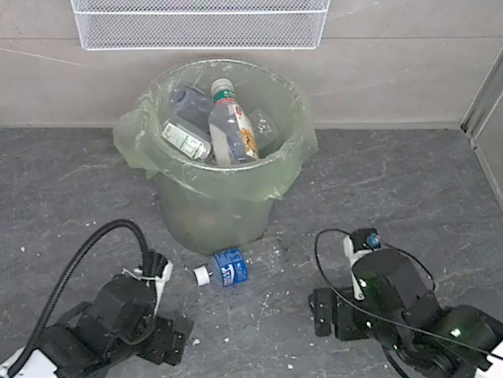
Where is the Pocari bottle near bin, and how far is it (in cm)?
(231, 267), 93.8 cm
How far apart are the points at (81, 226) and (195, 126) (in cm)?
31.7
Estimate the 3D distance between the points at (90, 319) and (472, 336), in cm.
42.6
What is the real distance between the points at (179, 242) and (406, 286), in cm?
50.6
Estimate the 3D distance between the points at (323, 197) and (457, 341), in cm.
57.0
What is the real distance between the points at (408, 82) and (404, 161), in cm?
17.1
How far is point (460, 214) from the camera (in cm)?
109.0
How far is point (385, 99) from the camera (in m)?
1.196
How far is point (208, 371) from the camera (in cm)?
88.4
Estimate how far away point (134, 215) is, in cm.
107.9
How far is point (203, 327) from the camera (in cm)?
92.9
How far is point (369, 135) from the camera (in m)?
1.223
